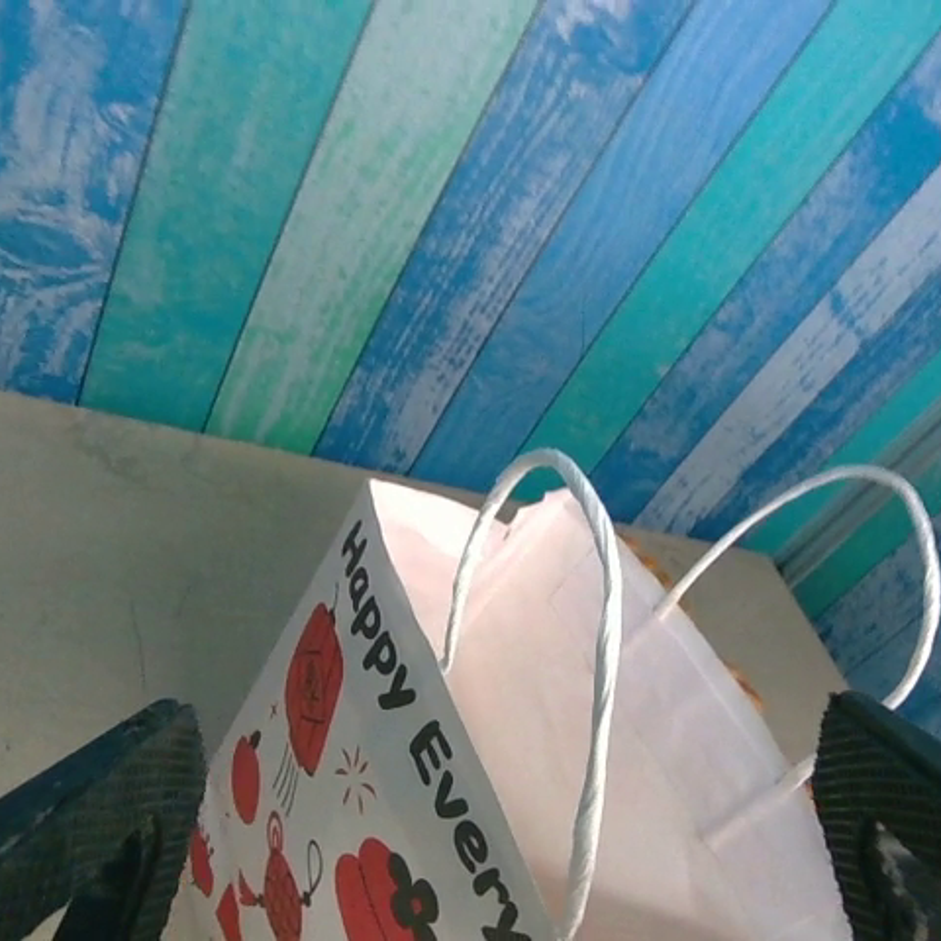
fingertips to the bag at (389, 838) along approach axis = 8.5 centimeters
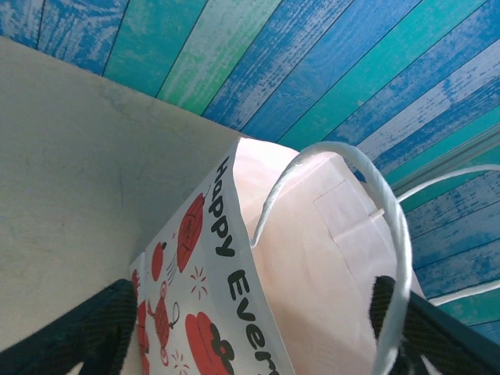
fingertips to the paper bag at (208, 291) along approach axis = 6.6 centimeters
